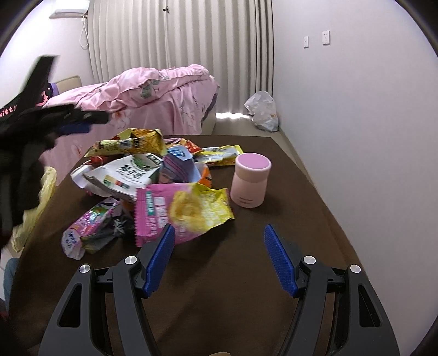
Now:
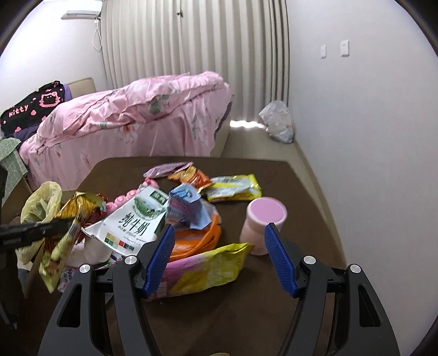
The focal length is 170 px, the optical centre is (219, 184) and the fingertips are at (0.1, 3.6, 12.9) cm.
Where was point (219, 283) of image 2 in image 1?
[218, 222]
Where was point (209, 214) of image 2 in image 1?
[200, 172]
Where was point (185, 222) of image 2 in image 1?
[177, 180]
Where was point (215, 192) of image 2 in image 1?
[204, 158]
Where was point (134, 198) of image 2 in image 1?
[131, 155]
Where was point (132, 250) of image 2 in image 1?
[128, 188]
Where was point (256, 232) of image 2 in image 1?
[244, 179]
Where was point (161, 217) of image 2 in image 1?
[155, 169]
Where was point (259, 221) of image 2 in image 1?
[246, 167]
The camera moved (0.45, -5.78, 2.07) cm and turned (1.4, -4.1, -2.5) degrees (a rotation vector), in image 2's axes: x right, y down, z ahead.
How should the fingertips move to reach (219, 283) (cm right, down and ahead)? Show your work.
Match in image 1: (218, 222)
Lens distortion: too large to triangulate
Depth by eye ≈ 16.8 cm
Right of the camera ≈ 0.1 cm
Down from the camera ≈ 11.2 cm
Offset = (right, down, depth) - fingertips = (0.1, 11.2, 16.8) - (0.1, 3.6, 12.9) = (0.0, 7.6, 3.9) cm
Between the fingers? no
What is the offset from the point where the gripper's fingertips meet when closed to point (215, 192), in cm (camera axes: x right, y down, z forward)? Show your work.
Match in image 1: (204, 158)
Lens distortion: small
With the camera's turn undone = (204, 158) rotated by (-1.4, 4.1, 2.5) degrees = (217, 162)
Disparity in y = 162 - 192 = -30 px
Pixels from centre = 162 - 184 = -22 px
Depth = (focal length · move down - pixels from centre · move ahead) / disparity = (170 · (-5.78) - (-22) · 2.07) / (-30) = (-982.6 - (-45.54)) / (-30) = -937.06 / (-30) = 31.2 cm
Right of the camera = (x - centre x) · depth / focal length = (215 - 219) · 31.2 / 170 = -0.7 cm
Down from the camera = (y - centre y) · depth / focal length = (192 - 184) · 31.2 / 170 = 1.5 cm
Offset = (right, down, depth) - fingertips = (-0.7, 1.5, 31.2) - (0.1, 3.6, 12.9) = (-0.8, -2.1, 18.3) cm
Between the fingers? no
